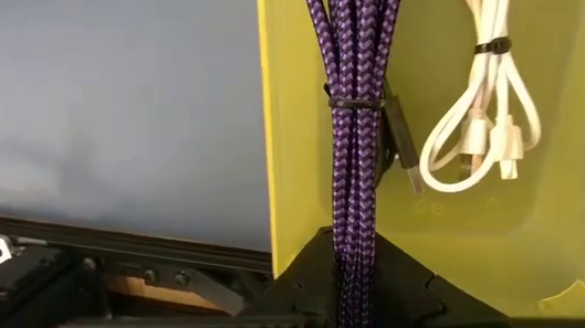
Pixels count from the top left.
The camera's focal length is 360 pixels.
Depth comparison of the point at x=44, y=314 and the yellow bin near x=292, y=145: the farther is the point at x=44, y=314.
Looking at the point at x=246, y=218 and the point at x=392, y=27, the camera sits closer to the point at x=392, y=27.
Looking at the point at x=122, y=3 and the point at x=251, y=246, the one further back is the point at x=251, y=246.
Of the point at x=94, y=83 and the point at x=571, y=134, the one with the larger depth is the point at x=94, y=83.
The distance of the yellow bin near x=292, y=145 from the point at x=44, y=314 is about 0.186 m.
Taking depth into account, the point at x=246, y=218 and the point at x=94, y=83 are 0.117 m apart.
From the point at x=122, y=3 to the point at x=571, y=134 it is 0.229 m.
